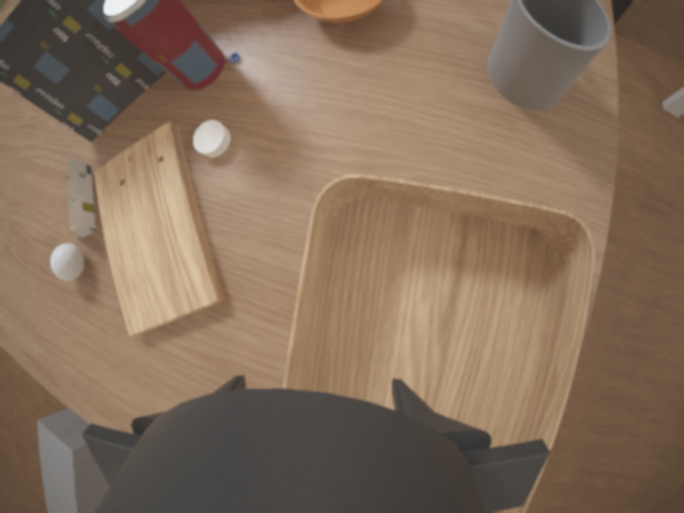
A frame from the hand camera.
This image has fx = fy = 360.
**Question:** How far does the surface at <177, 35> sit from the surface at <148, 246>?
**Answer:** approximately 7.3 inches

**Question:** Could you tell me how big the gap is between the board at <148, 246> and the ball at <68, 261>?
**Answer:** approximately 1.7 inches

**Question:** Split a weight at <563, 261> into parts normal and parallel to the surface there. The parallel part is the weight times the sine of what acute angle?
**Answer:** approximately 90 degrees

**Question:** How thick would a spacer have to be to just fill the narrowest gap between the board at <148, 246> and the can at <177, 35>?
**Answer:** approximately 1.5 inches

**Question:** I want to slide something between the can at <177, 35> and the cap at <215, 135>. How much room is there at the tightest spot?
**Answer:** approximately 1.8 inches

